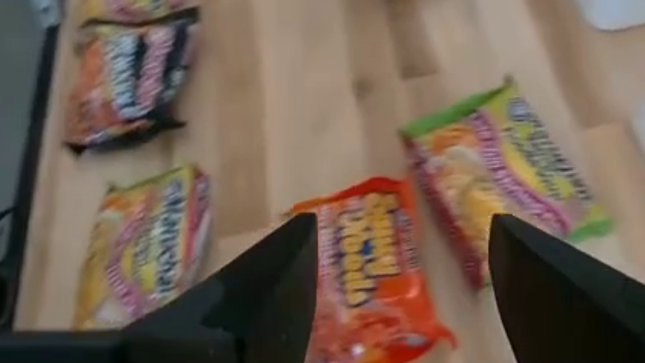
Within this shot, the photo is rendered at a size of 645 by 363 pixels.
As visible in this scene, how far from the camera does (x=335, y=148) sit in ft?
1.438

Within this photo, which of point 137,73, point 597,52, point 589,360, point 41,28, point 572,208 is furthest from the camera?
point 41,28

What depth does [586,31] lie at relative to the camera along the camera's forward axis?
0.419 m

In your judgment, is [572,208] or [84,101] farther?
[84,101]

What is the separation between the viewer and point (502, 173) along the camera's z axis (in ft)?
1.157

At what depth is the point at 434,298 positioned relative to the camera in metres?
0.369

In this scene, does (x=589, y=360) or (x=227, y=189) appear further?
(x=227, y=189)

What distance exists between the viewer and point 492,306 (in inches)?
14.03

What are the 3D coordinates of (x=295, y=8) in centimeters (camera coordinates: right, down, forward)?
(-2.7, -18.2, 51.3)

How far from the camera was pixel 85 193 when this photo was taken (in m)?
0.486

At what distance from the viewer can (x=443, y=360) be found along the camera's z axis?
0.351 meters

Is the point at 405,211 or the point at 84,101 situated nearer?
the point at 405,211

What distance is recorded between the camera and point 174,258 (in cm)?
37.1

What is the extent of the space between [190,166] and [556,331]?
14.14 inches

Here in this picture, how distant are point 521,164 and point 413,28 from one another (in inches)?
7.37

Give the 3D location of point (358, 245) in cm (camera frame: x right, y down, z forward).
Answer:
(2.6, 4.5, 35.1)

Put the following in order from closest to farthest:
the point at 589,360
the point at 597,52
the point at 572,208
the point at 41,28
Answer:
the point at 589,360, the point at 572,208, the point at 597,52, the point at 41,28

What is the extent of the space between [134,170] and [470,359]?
34.0 centimetres

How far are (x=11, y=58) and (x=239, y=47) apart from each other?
281 millimetres

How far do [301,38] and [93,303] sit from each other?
29.8 cm

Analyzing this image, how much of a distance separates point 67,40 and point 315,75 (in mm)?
302

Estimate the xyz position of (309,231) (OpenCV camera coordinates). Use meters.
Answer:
(-0.002, 0.009, 0.095)

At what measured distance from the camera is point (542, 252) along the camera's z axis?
0.269 ft
